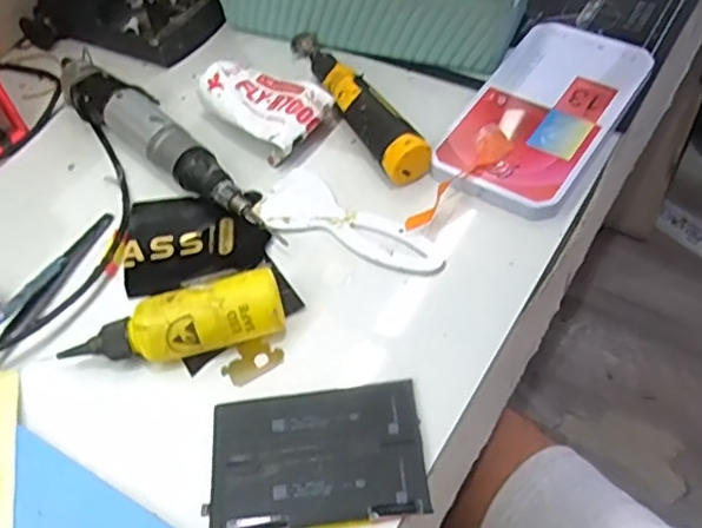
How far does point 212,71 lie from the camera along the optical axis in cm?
48.4

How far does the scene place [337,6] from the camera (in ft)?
1.66

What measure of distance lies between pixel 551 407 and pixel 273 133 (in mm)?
880

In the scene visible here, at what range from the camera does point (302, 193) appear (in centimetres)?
44.7

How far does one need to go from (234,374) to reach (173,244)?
107 millimetres

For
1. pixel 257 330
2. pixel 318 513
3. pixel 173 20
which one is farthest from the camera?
pixel 173 20

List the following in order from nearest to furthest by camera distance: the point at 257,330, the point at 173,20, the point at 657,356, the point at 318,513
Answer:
the point at 318,513 → the point at 257,330 → the point at 173,20 → the point at 657,356

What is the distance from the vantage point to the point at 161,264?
1.396ft

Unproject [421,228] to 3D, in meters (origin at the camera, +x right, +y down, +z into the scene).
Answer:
(0.043, -0.022, 0.414)

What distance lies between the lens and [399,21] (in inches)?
19.48

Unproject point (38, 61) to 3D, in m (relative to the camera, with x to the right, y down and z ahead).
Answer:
(-0.261, -0.169, 0.568)

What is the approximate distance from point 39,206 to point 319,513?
0.970 feet

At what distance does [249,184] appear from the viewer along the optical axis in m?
0.46

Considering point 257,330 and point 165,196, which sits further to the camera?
point 165,196

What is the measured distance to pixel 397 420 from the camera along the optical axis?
341mm

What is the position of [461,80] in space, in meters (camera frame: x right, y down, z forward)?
(0.082, -0.137, 0.508)

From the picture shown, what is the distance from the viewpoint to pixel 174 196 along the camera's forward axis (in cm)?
45.8

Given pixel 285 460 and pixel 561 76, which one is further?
pixel 561 76

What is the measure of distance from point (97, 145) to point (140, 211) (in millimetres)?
84

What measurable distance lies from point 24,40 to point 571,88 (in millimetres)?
456

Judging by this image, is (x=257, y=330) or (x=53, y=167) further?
(x=53, y=167)

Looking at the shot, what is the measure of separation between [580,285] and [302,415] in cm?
103.8

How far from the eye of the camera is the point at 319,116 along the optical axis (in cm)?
47.0
